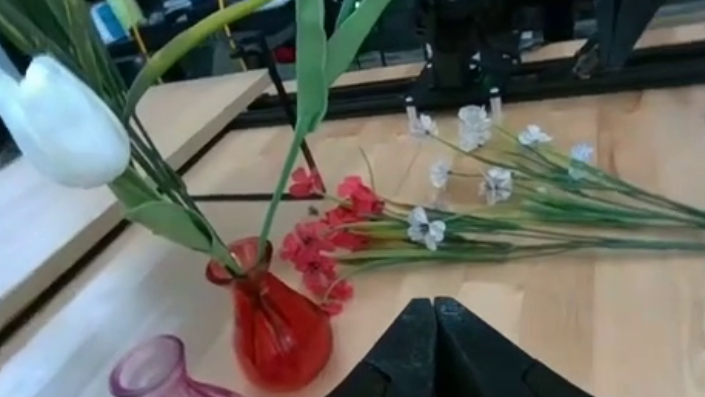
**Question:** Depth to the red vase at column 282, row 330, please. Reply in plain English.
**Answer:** Seen from the camera, the red vase at column 282, row 330 lies at a depth of 32.6 centimetres.

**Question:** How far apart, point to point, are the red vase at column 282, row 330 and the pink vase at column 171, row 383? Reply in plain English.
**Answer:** A straight line from the red vase at column 282, row 330 to the pink vase at column 171, row 383 would be 10.1 centimetres long.

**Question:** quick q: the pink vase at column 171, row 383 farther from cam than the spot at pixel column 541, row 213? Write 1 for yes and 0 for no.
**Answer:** 0

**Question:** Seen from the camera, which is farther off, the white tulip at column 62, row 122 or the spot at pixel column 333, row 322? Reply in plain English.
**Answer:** Of the white tulip at column 62, row 122 and the spot at pixel column 333, row 322, the one with the larger depth is the spot at pixel column 333, row 322.

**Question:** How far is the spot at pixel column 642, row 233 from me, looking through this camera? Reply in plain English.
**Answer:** Relative to the camera, the spot at pixel column 642, row 233 sits at a depth of 36.8 centimetres.

